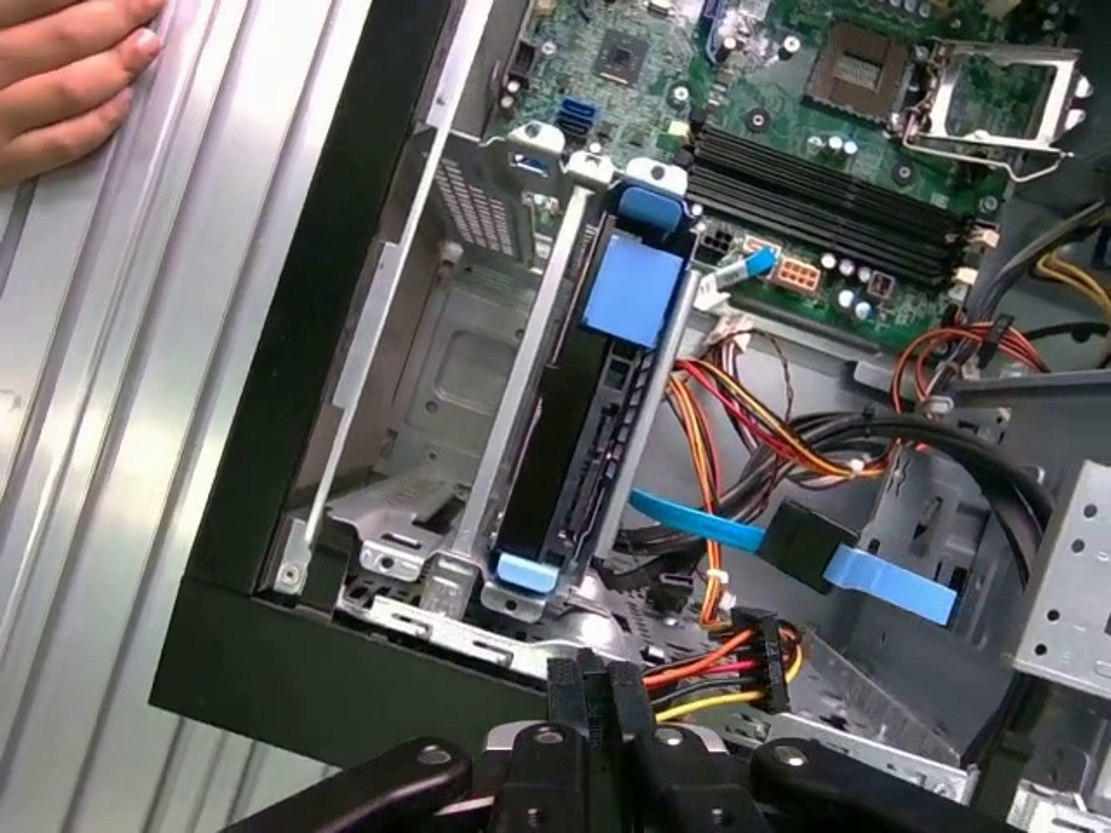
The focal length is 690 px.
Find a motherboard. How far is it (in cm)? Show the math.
Location: (776, 99)
Edge pixels: (520, 47), (1009, 186)
Size in the image = √((1009 − 520)² + (186 − 47)²) = 508 px
True size ≈ 24.0 cm
Distance = focal length × true size / size in the image = 690 × 24.0 / 508 = 32.6 cm
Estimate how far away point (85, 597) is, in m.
0.347
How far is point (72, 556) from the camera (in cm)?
34.6
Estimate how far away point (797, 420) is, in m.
0.298
